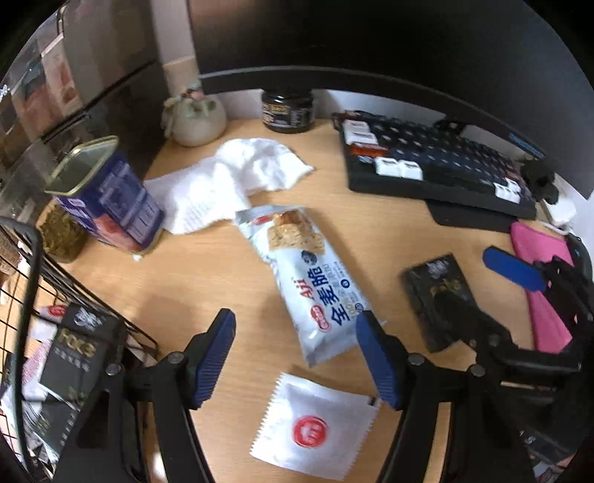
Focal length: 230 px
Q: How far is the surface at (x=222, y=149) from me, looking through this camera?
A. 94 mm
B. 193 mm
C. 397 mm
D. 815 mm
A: B.
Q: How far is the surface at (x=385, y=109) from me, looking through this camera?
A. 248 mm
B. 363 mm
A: A.
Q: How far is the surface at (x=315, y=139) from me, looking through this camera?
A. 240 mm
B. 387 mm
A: A.
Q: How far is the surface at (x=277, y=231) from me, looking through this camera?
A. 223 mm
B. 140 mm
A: B.
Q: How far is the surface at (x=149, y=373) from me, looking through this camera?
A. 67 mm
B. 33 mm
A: A.
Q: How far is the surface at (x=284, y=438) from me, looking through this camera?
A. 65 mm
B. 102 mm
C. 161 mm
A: B.
